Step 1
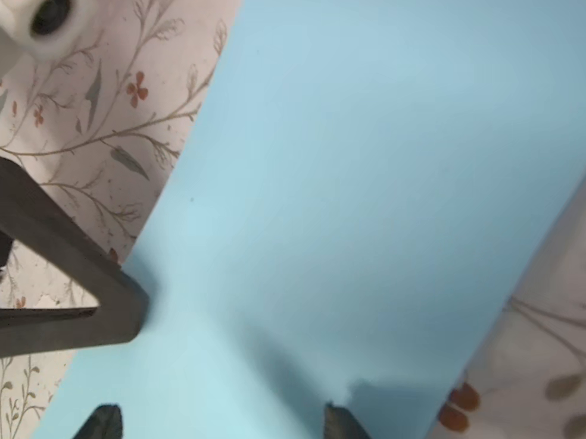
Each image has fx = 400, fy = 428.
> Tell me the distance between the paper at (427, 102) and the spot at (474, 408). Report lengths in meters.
0.07
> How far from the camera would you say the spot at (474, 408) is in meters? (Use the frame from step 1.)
0.10
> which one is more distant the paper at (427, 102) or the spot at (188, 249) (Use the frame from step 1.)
spot at (188, 249)
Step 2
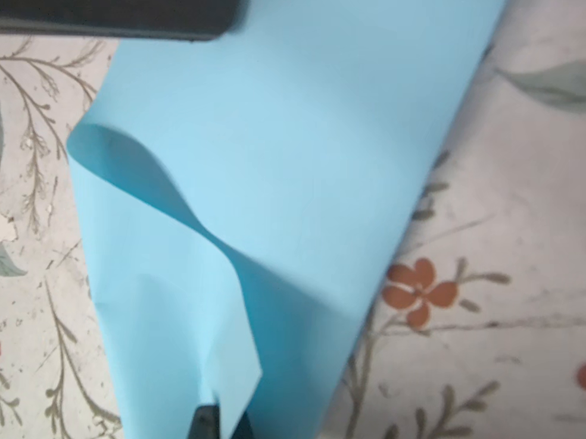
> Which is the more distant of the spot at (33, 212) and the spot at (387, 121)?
spot at (33, 212)
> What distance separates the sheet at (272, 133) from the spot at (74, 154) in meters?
0.06
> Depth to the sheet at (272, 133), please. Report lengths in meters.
0.09
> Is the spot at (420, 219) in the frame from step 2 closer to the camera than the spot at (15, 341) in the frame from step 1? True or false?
True
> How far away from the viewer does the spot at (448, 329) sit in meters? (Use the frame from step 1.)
0.10
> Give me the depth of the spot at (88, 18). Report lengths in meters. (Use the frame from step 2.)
0.07
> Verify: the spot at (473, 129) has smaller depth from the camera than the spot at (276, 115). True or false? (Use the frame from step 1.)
True
